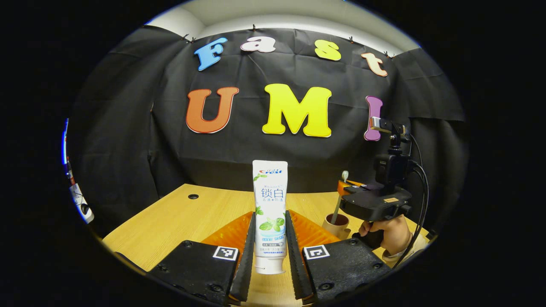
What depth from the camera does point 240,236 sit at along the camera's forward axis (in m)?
0.09

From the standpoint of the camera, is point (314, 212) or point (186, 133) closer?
point (314, 212)

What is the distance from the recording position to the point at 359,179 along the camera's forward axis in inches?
27.37

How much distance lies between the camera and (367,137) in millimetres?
626

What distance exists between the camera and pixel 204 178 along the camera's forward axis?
2.161ft

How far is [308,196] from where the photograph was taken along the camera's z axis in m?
0.62

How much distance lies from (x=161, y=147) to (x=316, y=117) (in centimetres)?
83.7

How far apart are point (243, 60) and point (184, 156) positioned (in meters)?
0.69

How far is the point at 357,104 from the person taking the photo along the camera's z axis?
23.37 inches

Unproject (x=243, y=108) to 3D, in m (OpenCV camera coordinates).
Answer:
(-0.132, -0.270, 0.629)

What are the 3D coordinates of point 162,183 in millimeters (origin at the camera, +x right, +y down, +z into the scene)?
(-628, 178, 591)

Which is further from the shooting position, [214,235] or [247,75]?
[247,75]

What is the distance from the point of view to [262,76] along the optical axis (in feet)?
1.98

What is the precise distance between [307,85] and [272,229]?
0.73 m

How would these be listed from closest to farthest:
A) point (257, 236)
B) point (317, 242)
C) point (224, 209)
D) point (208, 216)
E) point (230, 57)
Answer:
point (317, 242), point (257, 236), point (208, 216), point (224, 209), point (230, 57)

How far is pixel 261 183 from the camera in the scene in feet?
0.42

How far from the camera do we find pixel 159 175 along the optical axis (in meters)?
0.57

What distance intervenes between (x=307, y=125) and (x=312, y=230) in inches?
24.01

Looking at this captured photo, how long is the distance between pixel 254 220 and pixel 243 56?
880 millimetres

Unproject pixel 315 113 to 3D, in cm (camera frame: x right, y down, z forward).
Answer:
(22.4, -24.7, 62.1)

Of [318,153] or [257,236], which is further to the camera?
[318,153]

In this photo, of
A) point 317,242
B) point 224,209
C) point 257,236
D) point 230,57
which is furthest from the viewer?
point 230,57

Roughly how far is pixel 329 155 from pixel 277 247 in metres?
0.63
